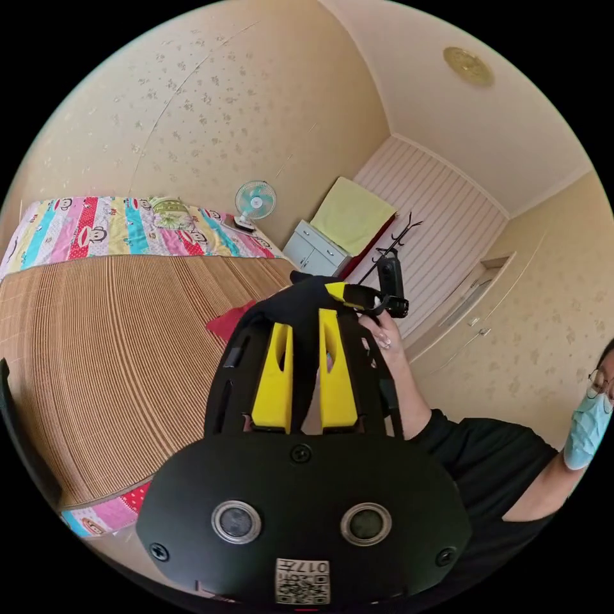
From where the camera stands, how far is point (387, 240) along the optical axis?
230.0cm

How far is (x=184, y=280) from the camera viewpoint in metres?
0.66

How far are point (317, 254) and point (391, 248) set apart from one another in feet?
3.28

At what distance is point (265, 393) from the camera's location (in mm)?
71

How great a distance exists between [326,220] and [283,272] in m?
1.55

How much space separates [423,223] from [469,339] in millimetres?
1817

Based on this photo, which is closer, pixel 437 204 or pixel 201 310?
pixel 201 310

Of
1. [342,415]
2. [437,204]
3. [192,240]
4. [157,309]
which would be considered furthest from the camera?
[437,204]

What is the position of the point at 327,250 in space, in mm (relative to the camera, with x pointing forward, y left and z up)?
(2293, -216, 836)

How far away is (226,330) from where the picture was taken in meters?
0.60

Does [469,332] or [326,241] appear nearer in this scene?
[469,332]

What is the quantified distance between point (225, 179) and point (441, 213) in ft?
8.81

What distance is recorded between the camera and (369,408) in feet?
0.21

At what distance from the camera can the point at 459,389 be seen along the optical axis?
0.79 metres

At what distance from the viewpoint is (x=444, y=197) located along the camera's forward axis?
1.82m

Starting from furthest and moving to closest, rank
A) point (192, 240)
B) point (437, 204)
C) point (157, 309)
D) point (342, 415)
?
point (437, 204), point (192, 240), point (157, 309), point (342, 415)

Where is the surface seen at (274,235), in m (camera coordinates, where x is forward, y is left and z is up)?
(2.292, 0.496, 1.059)

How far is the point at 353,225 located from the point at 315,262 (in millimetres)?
722

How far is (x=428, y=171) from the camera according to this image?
182.0 centimetres

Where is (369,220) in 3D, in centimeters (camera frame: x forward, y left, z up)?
(211.6, -77.5, 121.5)

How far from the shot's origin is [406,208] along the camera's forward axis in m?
2.11

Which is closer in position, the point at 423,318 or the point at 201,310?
the point at 201,310

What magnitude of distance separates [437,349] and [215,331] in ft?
5.72
